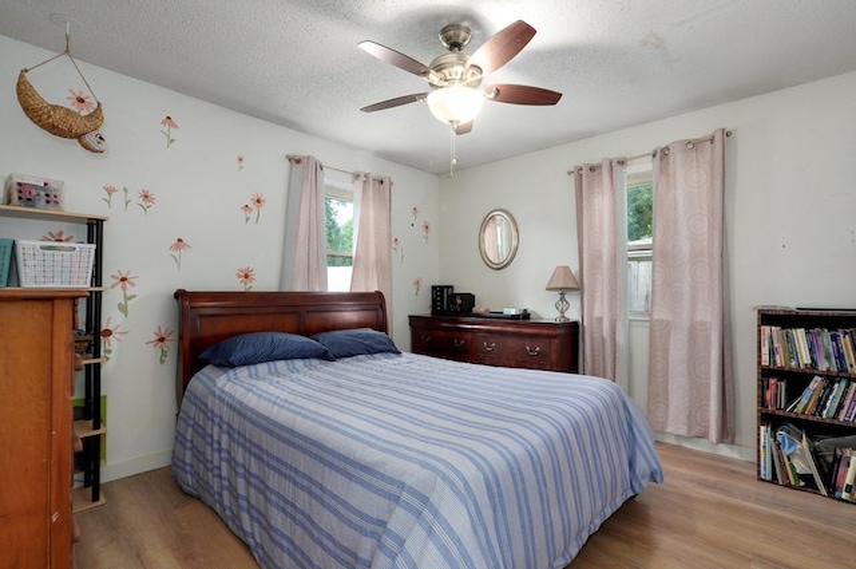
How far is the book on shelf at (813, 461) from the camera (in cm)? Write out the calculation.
Edge pixels: (803, 432), (824, 496)
True size ≈ 39.3 cm
Size in pixels = sqrt((824 - 803)^2 + (496 - 432)^2) = 67 px
Focal length ≈ 400 px
Distance from the camera = focal length * true size / size in pixels = 400 * 39.3 / 67 = 234.6 cm
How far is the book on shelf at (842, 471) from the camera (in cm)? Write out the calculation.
Edge pixels: (851, 447), (841, 499)
True size ≈ 29.8 cm
Size in pixels = sqrt((851 - 841)^2 + (499 - 447)^2) = 53 px
Distance from the camera = focal length * true size / size in pixels = 400 * 29.8 / 53 = 224.9 cm
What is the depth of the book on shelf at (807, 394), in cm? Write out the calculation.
Edge pixels: (822, 378), (795, 413)
True size ≈ 26.8 cm
Size in pixels = sqrt((822 - 795)^2 + (413 - 378)^2) = 44 px
Distance from the camera = focal length * true size / size in pixels = 400 * 26.8 / 44 = 243.6 cm
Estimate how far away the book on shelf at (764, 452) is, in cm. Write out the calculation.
Edge pixels: (764, 425), (765, 479)
True size ≈ 34.4 cm
Size in pixels = sqrt((765 - 764)^2 + (479 - 425)^2) = 54 px
Distance from the camera = focal length * true size / size in pixels = 400 * 34.4 / 54 = 254.8 cm
